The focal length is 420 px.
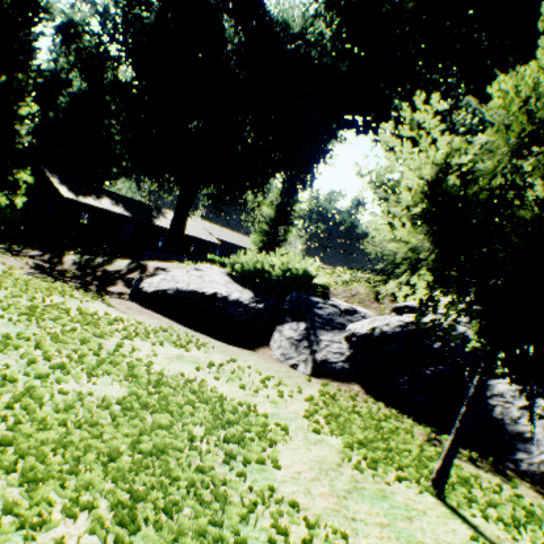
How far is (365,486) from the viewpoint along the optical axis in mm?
4082

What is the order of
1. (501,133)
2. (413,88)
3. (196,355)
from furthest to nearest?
(413,88) → (196,355) → (501,133)

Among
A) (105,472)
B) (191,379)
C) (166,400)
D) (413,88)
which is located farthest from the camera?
(413,88)

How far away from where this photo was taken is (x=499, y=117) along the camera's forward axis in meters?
3.93

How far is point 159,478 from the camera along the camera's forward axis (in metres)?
2.93

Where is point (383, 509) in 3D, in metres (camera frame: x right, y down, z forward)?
(1.00, 2.17, 3.74)

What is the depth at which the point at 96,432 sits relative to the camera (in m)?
3.27

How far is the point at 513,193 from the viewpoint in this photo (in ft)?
12.6

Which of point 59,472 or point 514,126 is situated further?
point 514,126

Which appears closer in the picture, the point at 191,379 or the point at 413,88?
the point at 191,379

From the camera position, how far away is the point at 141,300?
10374 millimetres

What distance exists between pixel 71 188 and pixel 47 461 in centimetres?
4381

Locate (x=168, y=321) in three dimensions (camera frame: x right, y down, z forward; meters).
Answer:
(-2.35, 1.13, 9.18)

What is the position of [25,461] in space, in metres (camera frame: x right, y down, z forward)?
(-1.71, 1.31, 2.61)

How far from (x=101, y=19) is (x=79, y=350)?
39.7 m

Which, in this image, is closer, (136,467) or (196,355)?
(136,467)

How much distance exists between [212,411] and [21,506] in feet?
8.36

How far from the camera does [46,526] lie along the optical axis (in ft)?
7.10

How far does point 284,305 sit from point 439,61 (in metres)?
17.5

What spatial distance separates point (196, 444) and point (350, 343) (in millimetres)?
5554

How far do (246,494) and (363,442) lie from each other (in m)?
2.38

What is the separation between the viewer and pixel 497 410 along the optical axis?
672cm

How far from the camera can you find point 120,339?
645 cm
